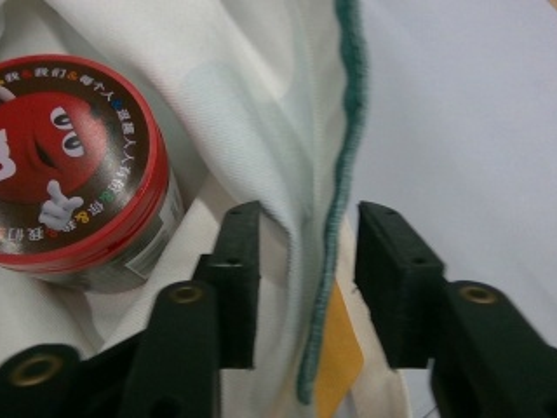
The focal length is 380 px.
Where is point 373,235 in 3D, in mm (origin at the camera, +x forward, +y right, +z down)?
(88, 22, 6)

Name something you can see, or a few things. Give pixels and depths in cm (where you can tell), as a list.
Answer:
- can [35,157]: 9.9 cm
- green-stitched hem [348,114]

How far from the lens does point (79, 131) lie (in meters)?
0.104

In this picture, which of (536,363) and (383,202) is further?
(383,202)

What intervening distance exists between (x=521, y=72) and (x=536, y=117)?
3.2cm

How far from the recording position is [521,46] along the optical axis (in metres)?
0.237

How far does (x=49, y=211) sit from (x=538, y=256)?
21.6 cm

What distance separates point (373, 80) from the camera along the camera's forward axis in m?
0.216

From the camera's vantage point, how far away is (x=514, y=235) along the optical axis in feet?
0.639

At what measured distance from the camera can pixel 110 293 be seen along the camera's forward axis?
0.509ft

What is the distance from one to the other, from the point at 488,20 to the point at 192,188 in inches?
8.56

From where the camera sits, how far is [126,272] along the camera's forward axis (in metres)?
0.131

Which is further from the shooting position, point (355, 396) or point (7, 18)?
point (7, 18)

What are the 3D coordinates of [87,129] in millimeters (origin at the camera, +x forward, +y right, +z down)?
(104, -53, -22)

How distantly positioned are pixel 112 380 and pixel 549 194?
0.229 meters

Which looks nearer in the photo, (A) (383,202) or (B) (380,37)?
(A) (383,202)

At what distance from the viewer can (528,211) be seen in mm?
200

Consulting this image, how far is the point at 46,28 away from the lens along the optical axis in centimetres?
19.4
